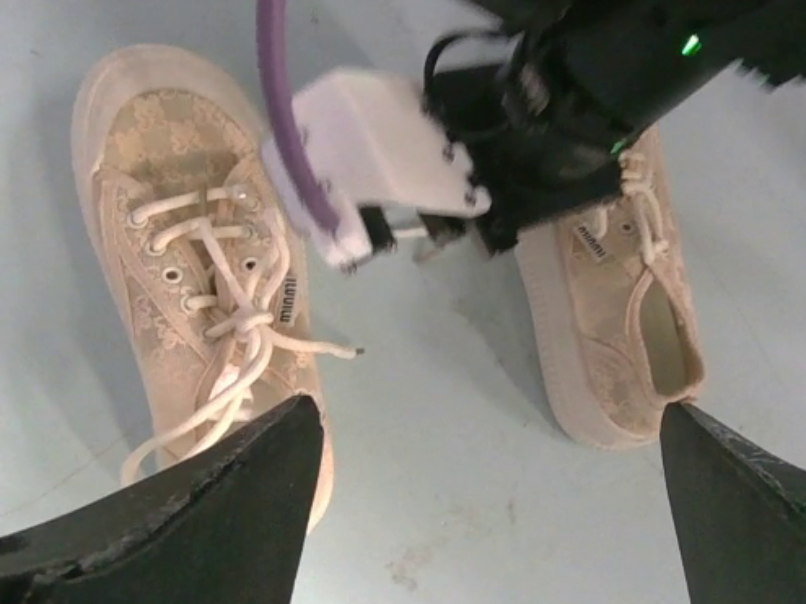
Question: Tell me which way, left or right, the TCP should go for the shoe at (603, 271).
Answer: right

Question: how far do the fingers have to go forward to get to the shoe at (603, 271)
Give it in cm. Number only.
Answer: 18.4

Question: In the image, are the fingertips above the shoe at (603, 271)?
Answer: no

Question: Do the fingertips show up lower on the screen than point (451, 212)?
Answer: yes

